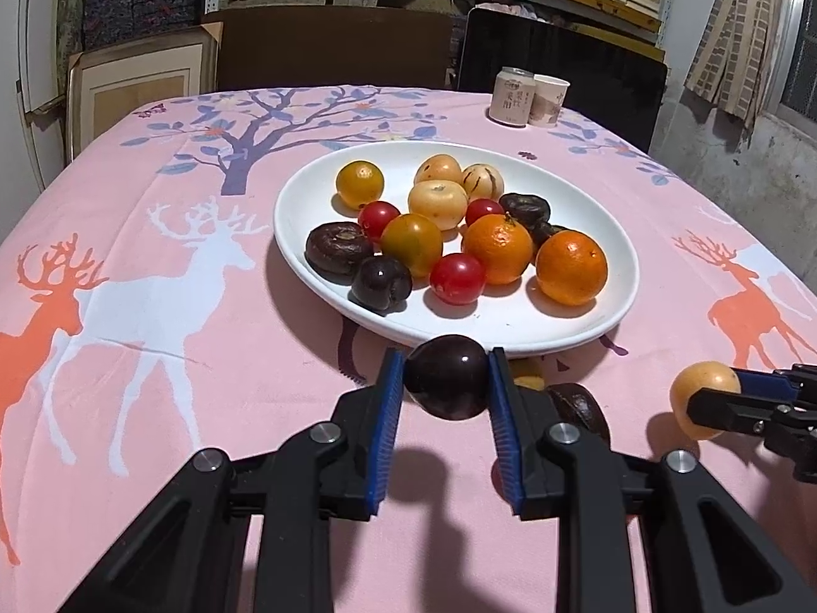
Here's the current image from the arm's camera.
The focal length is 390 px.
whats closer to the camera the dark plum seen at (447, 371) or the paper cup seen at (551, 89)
the dark plum

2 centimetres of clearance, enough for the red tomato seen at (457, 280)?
no

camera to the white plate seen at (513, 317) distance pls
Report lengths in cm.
22.8 centimetres

